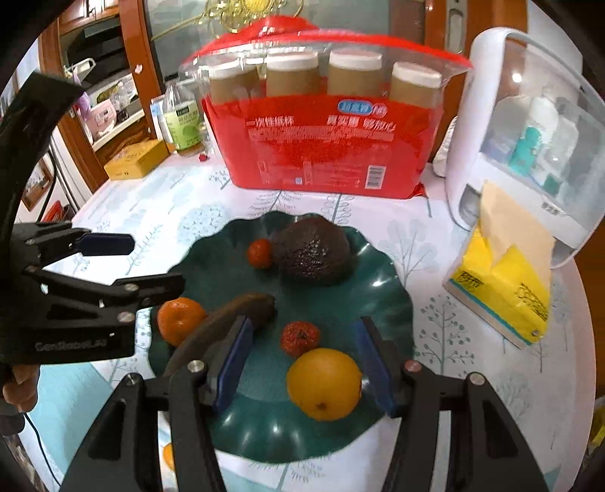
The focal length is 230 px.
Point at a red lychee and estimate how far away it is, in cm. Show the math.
Pixel: (300, 338)
Edge pixels: (280, 348), (317, 327)
Size in the image = √((317 − 280)² + (348 − 327)²) = 43 px
Actual size ≈ 3.3 cm
Distance = focal length × actual size ÷ size in the image = 230 × 3.3 ÷ 43 = 17.7 cm
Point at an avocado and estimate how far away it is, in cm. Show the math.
Pixel: (312, 252)
Edge pixels: (278, 267), (347, 237)
Size in the image = √((347 − 278)² + (267 − 237)²) = 75 px
Actual size ≈ 6.7 cm
Distance = focal length × actual size ÷ size in the image = 230 × 6.7 ÷ 75 = 20.5 cm
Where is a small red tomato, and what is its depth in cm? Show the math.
Pixel: (260, 254)
Edge pixels: (258, 239), (260, 269)
Size in the image = √((260 − 258)² + (269 − 239)²) = 30 px
Actual size ≈ 3.0 cm
Distance = focal length × actual size ÷ size in the image = 230 × 3.0 ÷ 30 = 23.0 cm
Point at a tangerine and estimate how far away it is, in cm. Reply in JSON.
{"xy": [180, 320], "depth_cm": 16.8}
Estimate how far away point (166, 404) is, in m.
0.062
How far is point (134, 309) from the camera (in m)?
0.092
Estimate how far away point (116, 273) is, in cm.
24.9
